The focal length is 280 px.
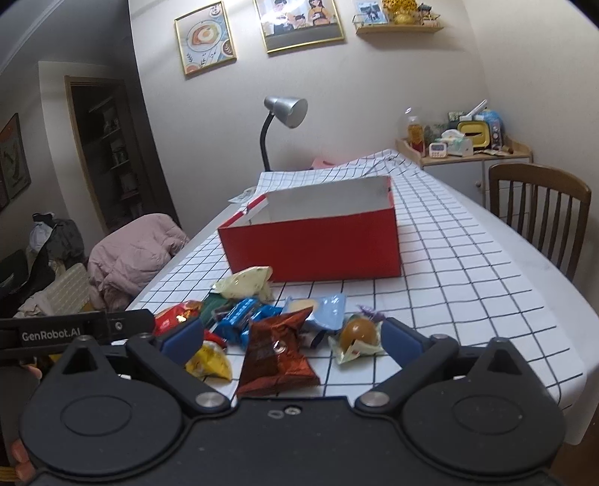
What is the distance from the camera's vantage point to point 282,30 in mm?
1052

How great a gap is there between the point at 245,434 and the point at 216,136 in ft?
4.929

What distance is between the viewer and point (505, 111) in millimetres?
965

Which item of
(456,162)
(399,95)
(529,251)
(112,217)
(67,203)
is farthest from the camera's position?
(112,217)

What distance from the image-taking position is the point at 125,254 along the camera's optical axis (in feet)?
3.631

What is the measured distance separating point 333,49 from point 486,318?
4.464 feet

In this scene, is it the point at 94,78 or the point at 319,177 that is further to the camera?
the point at 94,78

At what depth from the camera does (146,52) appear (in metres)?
1.115

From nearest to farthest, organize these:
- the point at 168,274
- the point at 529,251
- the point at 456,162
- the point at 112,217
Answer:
the point at 529,251 < the point at 168,274 < the point at 456,162 < the point at 112,217

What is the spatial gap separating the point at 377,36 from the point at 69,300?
95.89 inches

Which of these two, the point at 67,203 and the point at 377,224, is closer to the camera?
the point at 377,224

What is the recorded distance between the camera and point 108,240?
3.718 ft

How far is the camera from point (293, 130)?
130.3 cm

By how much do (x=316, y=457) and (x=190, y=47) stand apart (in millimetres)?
1654

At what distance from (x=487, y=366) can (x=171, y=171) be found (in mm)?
1660

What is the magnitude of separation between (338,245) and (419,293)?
133 millimetres

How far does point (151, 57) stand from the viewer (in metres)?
1.134

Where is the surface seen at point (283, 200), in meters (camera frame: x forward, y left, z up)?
(0.619, 0.024, 0.121)

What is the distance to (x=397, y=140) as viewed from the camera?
1213 mm

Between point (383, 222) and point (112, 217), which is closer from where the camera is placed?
point (383, 222)

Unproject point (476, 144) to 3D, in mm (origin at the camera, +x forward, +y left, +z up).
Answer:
(1043, -865, 524)

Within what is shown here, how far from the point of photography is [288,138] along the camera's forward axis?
4.343 ft

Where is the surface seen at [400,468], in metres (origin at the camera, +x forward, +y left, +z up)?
(0.036, -0.019, -0.038)
